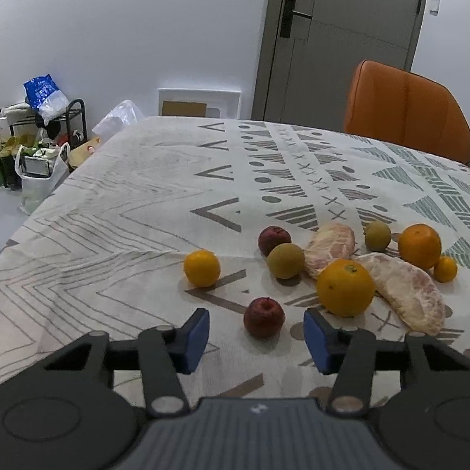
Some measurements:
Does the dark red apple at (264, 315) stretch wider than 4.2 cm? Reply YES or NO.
NO
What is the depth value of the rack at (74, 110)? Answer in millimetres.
1396 mm
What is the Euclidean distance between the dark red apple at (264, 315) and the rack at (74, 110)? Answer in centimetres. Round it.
179 cm
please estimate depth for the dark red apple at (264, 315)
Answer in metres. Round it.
0.17 m
